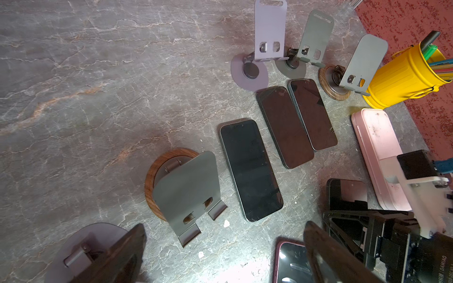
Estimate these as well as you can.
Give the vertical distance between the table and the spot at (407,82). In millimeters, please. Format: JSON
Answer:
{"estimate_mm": 80}
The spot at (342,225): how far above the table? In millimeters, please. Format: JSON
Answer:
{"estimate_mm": 35}
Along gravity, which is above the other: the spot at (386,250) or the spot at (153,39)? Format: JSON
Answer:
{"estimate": "spot at (386,250)"}
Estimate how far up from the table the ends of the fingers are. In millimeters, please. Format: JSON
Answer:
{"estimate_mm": 141}
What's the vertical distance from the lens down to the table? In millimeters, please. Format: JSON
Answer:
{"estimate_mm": 242}
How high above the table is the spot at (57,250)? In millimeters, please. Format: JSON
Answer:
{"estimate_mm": 0}
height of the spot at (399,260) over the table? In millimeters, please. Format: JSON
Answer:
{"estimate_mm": 104}
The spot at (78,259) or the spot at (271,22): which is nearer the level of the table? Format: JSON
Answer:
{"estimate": "spot at (78,259)"}
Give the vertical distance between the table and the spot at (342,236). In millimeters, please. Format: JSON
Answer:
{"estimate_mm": 39}
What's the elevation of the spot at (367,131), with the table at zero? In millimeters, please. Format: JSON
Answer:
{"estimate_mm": 26}
